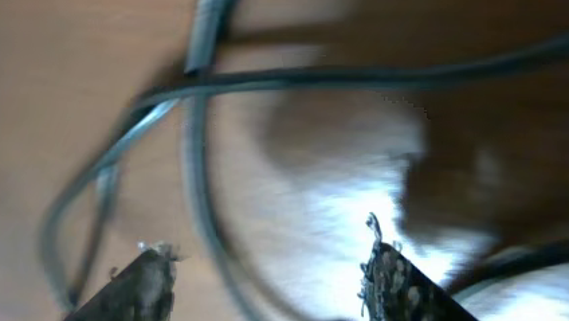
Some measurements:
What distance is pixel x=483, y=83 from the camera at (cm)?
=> Roughly 8.7cm.
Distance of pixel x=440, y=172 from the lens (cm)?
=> Looks like 9.8cm.
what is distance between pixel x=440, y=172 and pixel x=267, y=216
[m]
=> I'd say 0.049m.
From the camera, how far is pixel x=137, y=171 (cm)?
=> The depth is 14.4cm.
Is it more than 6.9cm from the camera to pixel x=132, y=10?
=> yes
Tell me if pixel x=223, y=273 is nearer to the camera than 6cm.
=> no
